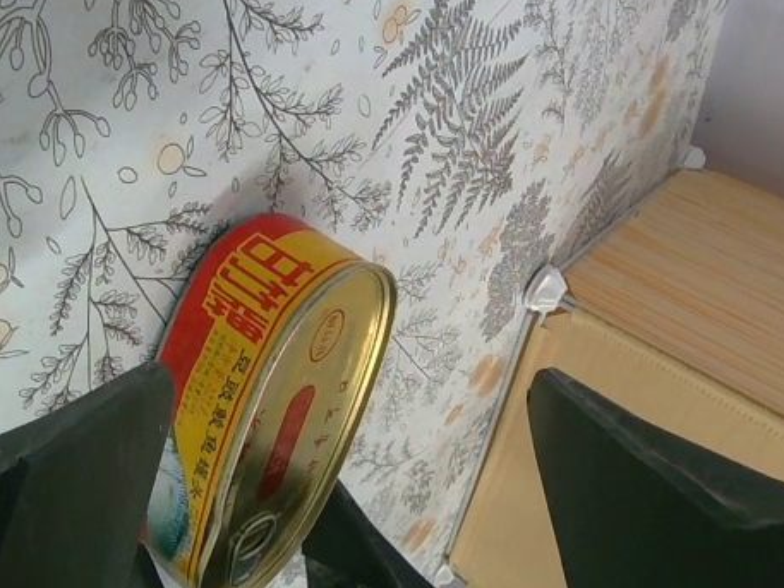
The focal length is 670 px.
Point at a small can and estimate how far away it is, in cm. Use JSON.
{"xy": [273, 348], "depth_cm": 18.7}
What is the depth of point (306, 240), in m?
0.205
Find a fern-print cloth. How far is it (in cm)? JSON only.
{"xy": [71, 74], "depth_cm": 15.0}
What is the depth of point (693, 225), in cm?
57.6
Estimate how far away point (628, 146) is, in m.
0.505
